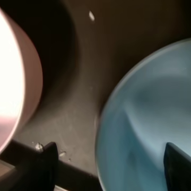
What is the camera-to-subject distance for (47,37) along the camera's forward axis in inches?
5.41

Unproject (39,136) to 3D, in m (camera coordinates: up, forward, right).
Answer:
(-0.034, 0.150, -0.047)

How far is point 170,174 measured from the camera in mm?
77

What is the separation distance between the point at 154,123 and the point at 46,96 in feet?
0.292

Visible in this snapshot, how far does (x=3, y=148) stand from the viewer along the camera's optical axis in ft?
0.307

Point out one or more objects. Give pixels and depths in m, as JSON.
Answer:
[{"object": "blue bowl", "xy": [180, 106], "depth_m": 0.126}]

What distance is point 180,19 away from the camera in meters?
0.119

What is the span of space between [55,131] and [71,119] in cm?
1.8

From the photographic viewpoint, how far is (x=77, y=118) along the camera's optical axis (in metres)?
0.142

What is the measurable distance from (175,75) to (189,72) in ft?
0.034

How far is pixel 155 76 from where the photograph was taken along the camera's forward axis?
12.6cm

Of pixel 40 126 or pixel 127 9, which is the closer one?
pixel 127 9

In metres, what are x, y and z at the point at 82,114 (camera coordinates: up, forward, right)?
(-0.015, 0.140, -0.010)

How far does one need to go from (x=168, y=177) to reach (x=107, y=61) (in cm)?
8.8

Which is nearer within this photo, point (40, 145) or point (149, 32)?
point (149, 32)

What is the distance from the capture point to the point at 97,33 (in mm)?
131

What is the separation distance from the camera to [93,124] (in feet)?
0.460
